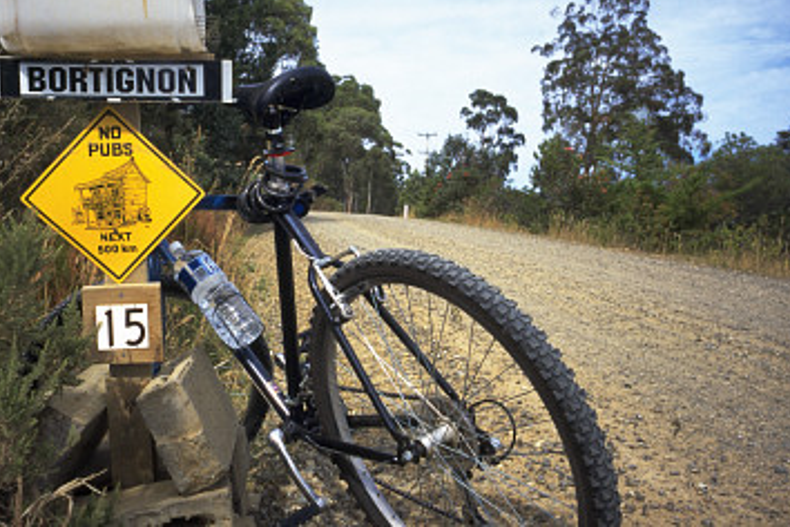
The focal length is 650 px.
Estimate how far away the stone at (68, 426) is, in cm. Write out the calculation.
Endpoints: (105, 365), (50, 487)
Actual size: about 42.4 cm
Apparent size = sqrt((105 - 50)^2 + (487 - 365)^2) = 134 px
Distance from the camera = focal length * actual size / apparent size = 650 * 42.4 / 134 = 205.7 cm
